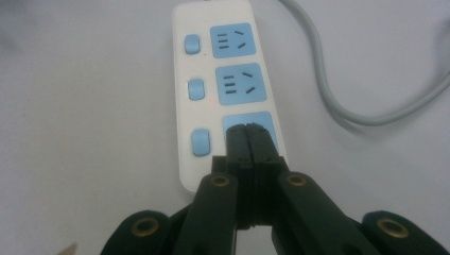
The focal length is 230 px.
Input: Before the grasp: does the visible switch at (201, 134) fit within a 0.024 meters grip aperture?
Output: yes
